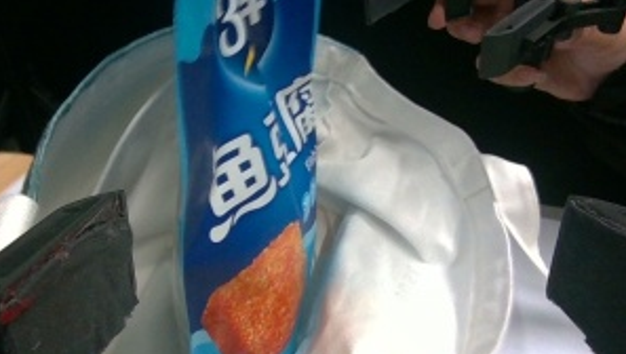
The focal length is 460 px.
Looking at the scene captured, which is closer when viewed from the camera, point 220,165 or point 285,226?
point 220,165

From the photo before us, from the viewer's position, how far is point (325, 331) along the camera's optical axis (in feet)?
0.821

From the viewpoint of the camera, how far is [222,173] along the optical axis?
179 mm

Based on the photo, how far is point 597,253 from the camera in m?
0.082

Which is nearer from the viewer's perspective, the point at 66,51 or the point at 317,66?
the point at 317,66

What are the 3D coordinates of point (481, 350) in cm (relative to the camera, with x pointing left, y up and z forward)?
(-7.7, -8.0, 20.7)

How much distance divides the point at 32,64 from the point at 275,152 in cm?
130.9

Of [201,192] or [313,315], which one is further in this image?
[313,315]

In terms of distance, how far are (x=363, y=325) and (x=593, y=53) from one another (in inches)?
8.73

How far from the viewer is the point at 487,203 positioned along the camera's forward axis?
29.0cm

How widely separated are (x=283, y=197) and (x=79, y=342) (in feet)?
0.483

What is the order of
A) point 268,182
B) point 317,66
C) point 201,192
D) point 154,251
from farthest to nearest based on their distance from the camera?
point 317,66, point 154,251, point 268,182, point 201,192

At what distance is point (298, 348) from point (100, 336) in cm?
20.1

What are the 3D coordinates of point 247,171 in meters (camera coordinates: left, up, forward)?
(0.027, 0.002, 0.190)

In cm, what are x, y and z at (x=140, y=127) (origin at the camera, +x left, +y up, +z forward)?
(9.5, 2.7, 24.7)

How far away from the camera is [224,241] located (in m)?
0.190

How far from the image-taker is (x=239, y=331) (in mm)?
216

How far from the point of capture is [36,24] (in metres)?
1.222

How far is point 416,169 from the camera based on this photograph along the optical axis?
1.088ft

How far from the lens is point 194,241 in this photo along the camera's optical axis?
0.177 metres

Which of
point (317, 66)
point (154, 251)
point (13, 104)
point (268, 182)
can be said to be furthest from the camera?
point (13, 104)

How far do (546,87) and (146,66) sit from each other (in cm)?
26.1
